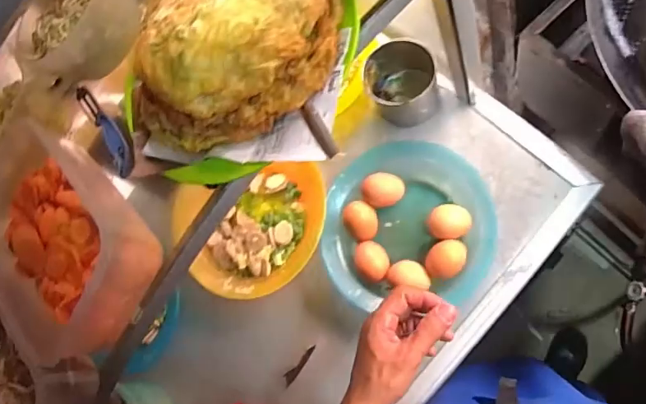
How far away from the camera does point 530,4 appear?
2.183 ft

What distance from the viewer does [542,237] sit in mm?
575

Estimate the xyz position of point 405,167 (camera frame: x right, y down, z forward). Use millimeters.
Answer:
(104, -44, 637)

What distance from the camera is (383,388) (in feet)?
1.414

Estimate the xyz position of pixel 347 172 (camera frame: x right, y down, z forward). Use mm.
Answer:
(31, -37, 644)

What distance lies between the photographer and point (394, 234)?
0.629m

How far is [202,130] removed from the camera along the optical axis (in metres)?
0.374

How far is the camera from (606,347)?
110.1 cm

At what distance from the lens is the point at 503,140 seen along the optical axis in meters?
0.620

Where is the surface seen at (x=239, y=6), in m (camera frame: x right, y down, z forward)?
(-0.065, -0.136, 0.335)

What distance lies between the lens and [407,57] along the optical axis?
0.670 m

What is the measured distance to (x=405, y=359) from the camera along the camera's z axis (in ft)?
1.434
